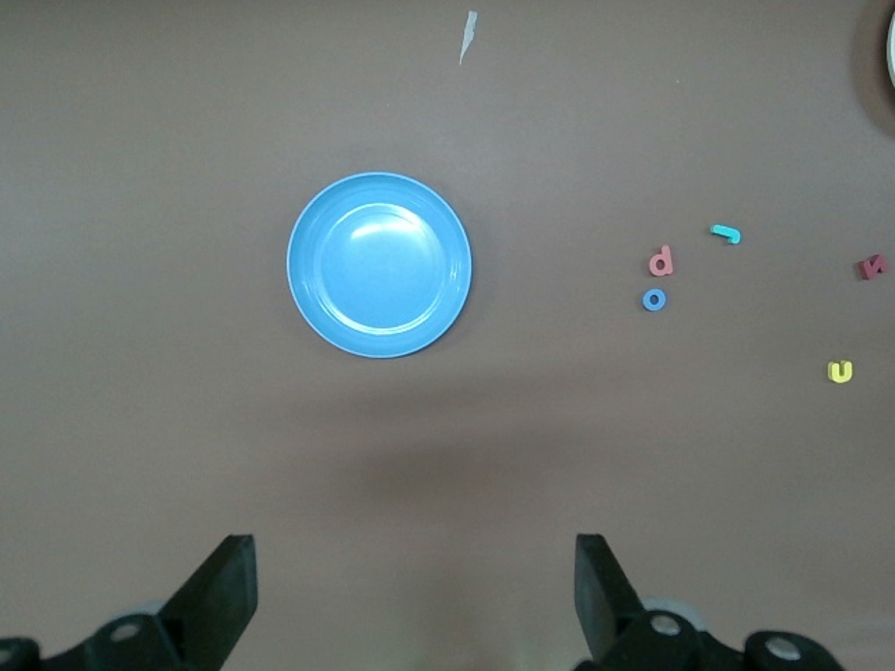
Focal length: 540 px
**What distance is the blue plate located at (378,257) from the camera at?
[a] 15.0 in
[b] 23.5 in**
b

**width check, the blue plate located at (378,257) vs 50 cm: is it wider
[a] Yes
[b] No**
b

